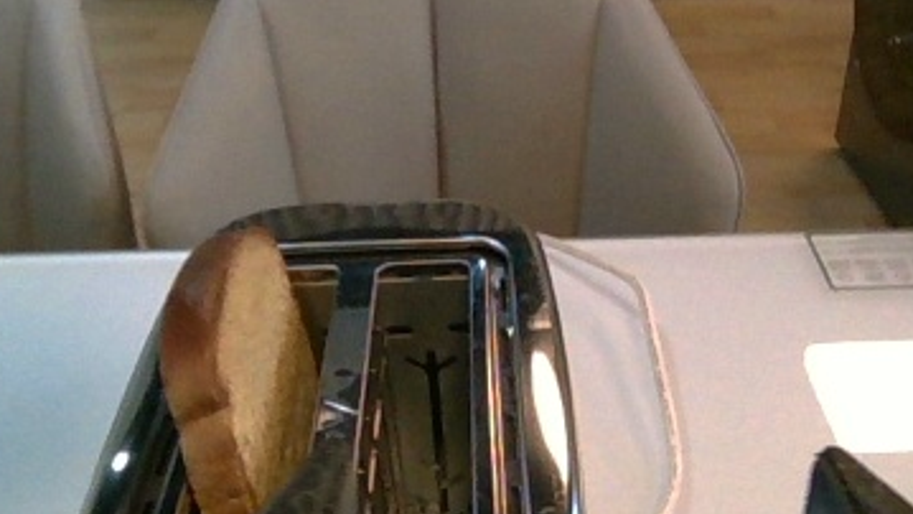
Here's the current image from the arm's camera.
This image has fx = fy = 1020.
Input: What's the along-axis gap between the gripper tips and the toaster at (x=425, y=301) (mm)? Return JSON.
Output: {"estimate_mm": 270}
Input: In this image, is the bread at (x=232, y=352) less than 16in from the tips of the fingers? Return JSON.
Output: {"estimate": true}
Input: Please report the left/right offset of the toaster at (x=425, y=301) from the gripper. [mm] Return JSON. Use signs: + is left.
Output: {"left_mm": 35}
